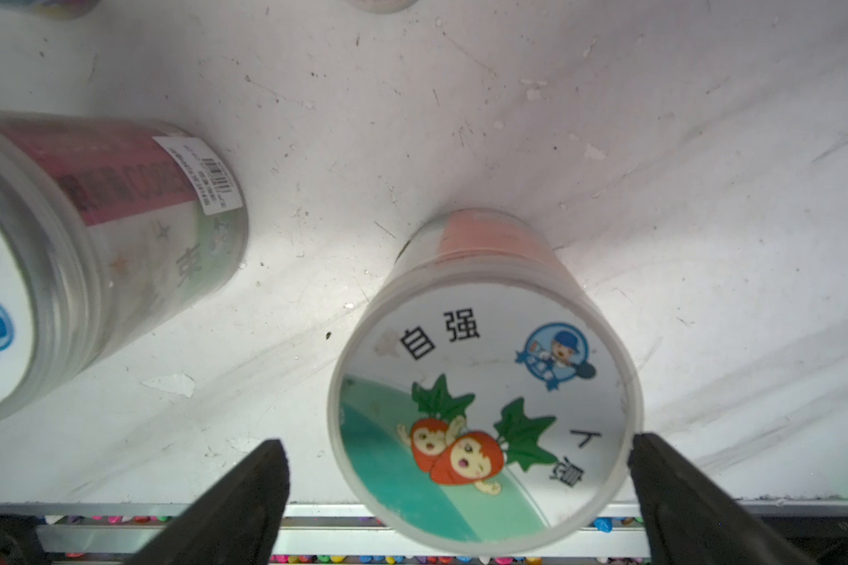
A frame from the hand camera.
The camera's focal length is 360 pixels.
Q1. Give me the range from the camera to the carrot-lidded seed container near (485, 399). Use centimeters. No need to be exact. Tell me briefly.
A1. The distance from the camera to the carrot-lidded seed container near (485, 399) is 9 cm.

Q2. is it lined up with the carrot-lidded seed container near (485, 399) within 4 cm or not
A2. yes

